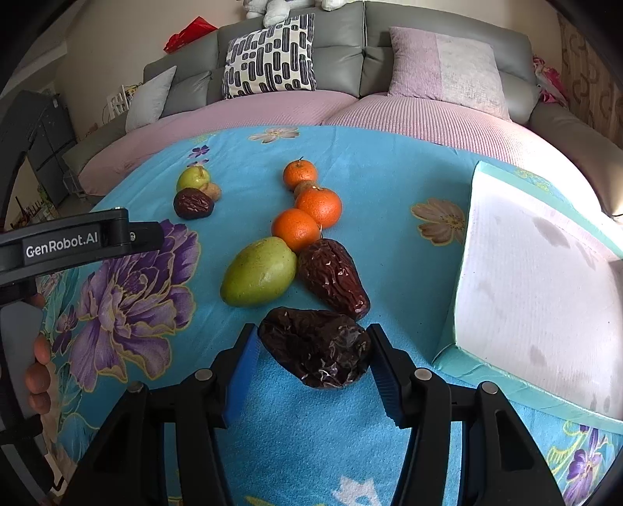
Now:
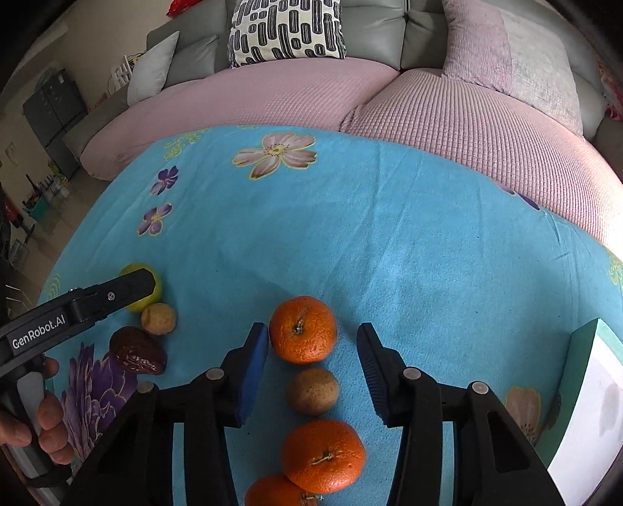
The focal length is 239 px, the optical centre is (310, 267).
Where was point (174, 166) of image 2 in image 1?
[204, 145]
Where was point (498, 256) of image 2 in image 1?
[406, 156]
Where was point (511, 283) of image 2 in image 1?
[415, 164]
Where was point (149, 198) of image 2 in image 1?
[188, 159]
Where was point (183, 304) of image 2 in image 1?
[226, 186]
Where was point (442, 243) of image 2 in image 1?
[371, 153]
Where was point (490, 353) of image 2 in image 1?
[407, 183]
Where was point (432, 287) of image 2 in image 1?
[365, 165]
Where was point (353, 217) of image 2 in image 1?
[322, 149]
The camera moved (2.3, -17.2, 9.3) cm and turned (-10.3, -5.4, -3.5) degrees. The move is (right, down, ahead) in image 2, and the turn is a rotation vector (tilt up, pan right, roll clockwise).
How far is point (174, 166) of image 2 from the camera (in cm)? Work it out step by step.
In image 1: (204, 145)
Lens distortion: too large to triangulate
Depth by eye ≈ 24.2 cm
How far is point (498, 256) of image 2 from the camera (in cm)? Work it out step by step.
In image 1: (406, 156)
Lens distortion: too large to triangulate
Depth by eye ≈ 13.2 cm
